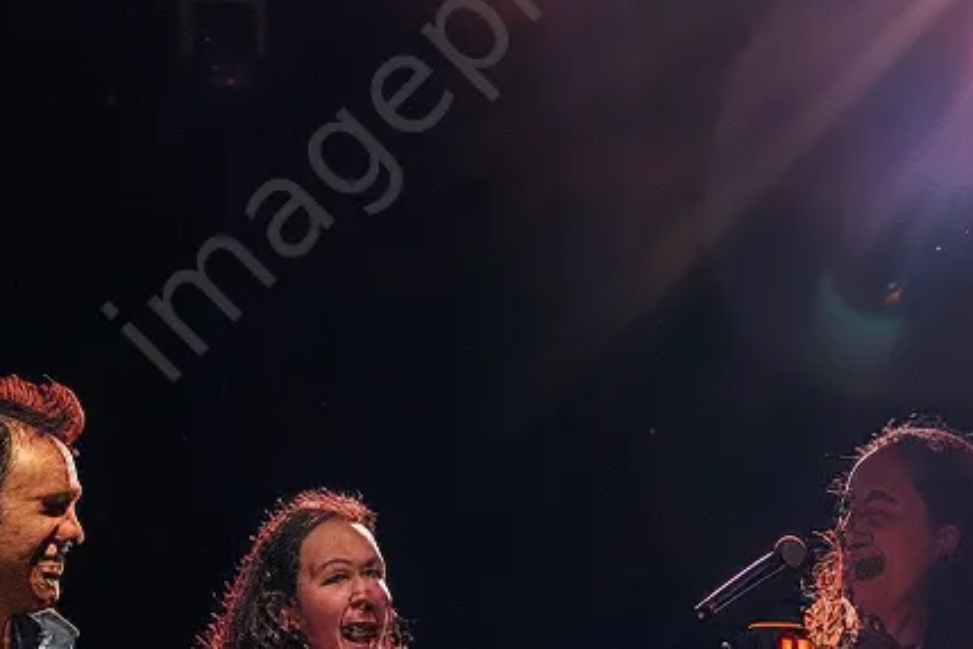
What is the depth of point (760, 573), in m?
4.352
